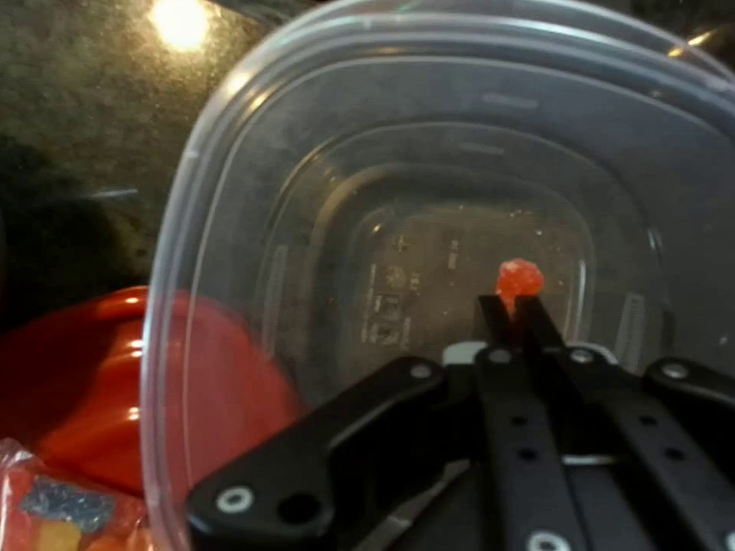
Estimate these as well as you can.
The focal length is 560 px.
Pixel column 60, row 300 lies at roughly 0.21 m from the camera.
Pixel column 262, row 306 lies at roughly 0.20 m from the camera.
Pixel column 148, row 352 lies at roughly 0.13 m from the camera.
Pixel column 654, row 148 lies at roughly 0.15 m from the camera.
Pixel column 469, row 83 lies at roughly 0.14 m from the camera.
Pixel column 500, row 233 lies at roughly 0.21 m from the camera.
